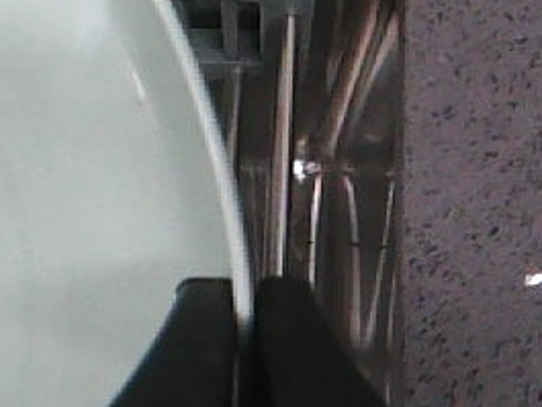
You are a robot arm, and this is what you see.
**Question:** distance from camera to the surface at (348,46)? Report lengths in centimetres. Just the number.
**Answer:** 27.8

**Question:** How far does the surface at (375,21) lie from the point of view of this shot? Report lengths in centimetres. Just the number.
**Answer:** 28.0

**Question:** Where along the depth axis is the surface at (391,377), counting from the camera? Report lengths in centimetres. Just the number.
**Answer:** 25.3

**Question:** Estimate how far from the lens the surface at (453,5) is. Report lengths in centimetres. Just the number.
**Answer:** 28.0

